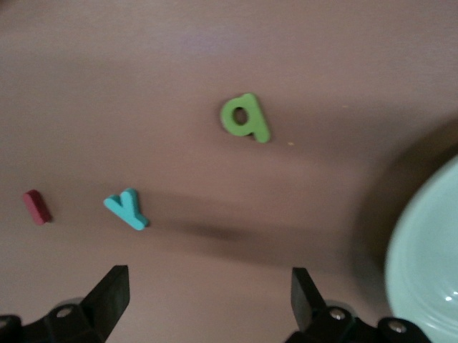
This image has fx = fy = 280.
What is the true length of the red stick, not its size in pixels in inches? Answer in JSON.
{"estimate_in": 1.1}
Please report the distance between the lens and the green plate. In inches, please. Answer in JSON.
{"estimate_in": 7.6}
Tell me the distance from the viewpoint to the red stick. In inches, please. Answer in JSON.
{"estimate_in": 8.5}
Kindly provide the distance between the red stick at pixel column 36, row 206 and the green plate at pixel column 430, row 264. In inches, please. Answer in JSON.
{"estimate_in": 11.7}
